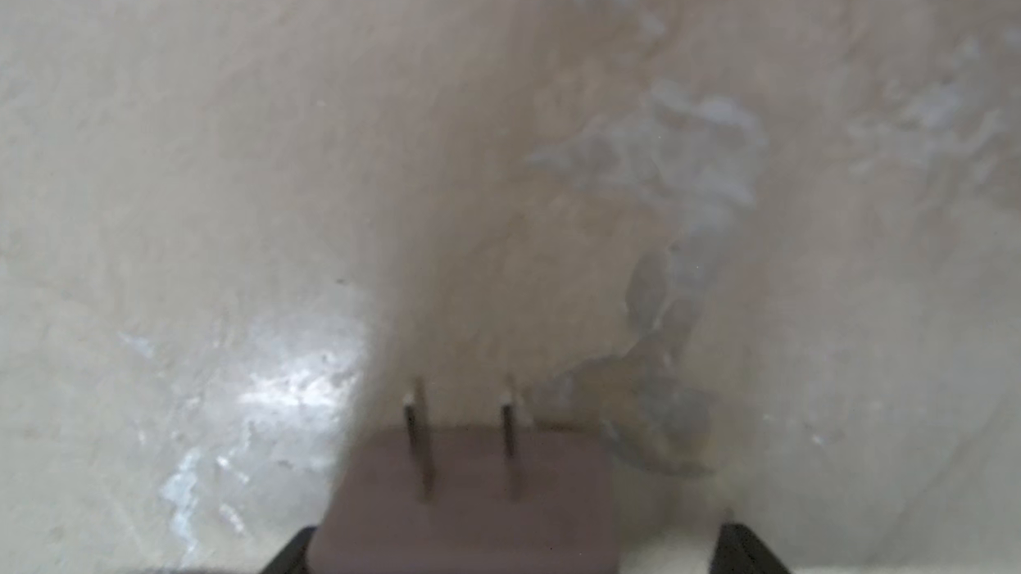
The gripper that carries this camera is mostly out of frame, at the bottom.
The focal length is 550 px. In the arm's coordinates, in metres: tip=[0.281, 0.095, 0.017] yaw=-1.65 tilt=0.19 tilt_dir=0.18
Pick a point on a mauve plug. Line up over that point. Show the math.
Mauve plug: pixel (478, 549)
Going straight down, the gripper lands at: (527, 568)
Offset right in the picture ≈ -0.006 m
Offset up in the picture ≈ 0.020 m
Picture right, in the arm's axes = (cos(yaw), sin(yaw)) = (cos(-1.65), sin(-1.65)) = (-0.079, -0.997)
Picture up, in the arm's axes = (-sin(yaw), cos(yaw)) = (0.997, -0.079)
Move = offset right × picture right + offset up × picture up = -0.006 × (-0.079, -0.997) + 0.020 × (0.997, -0.079) = (0.020, 0.004) m
Target = tip + move = (0.281, 0.095) + (0.020, 0.004) = (0.301, 0.099) m
Length of the move = √(0.020² + 0.004²) = 0.02040 m
Lined up before moving (within 0.02 m)? 0.02040 ≥ 0.02, so no
